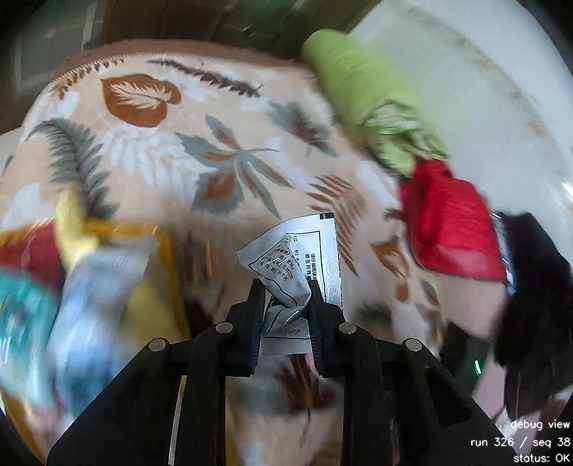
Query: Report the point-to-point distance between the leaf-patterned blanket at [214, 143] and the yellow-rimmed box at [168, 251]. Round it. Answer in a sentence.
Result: I'd say 17 centimeters.
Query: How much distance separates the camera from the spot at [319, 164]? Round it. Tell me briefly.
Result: Maybe 35 centimeters.
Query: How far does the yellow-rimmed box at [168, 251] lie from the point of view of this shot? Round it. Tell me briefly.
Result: Maybe 15 centimeters.
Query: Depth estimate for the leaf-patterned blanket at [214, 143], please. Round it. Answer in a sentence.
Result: That's 25 centimeters.
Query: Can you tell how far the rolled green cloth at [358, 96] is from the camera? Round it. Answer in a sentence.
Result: I'd say 34 centimeters.
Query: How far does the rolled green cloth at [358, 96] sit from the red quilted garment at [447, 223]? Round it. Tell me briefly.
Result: Just about 31 centimeters.
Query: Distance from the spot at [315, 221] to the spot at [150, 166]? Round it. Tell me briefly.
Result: About 18 centimeters.
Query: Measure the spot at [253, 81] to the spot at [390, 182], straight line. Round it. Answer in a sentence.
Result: I get 35 centimeters.
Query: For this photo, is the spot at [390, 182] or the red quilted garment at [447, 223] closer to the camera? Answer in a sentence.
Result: It looks like the red quilted garment at [447, 223] is nearer.
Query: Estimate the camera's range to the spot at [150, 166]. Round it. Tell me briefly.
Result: Estimated at 19 centimeters.
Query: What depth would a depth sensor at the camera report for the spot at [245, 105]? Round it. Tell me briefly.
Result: 32 centimeters or so.
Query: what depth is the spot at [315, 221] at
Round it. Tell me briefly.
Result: Roughly 13 centimeters.
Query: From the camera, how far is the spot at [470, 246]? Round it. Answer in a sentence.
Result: It's roughly 34 centimeters from the lens.
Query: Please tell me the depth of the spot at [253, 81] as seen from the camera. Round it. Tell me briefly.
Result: 36 centimeters.
